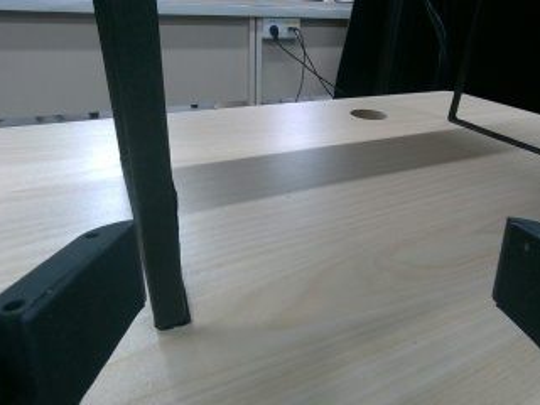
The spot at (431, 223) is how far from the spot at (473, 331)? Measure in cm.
about 12.7 cm
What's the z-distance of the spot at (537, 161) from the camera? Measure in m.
about 0.480 m
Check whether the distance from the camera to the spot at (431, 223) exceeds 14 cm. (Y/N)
Y
